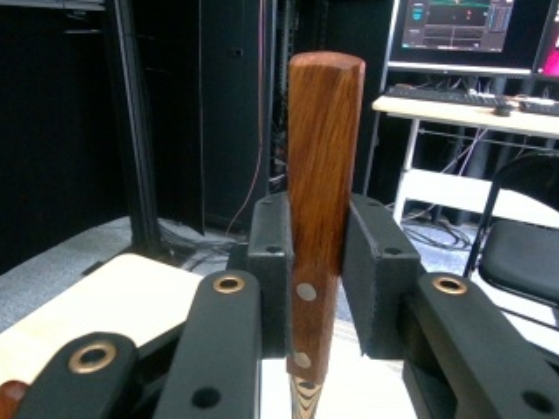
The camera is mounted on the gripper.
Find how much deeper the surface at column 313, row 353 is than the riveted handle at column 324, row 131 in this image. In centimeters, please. About 2.3 centimeters further away.
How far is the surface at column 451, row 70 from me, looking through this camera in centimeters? I'd say 149.6 centimeters.
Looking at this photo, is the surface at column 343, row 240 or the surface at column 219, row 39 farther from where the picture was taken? That would be the surface at column 219, row 39.
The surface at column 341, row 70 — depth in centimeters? Its depth is about 7.7 centimeters.
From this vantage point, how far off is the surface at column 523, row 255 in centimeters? It's 102.5 centimeters away.
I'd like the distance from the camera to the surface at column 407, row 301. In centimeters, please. I'd estimate 7.3 centimeters.
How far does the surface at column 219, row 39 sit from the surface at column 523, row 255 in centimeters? About 125.7 centimeters apart.
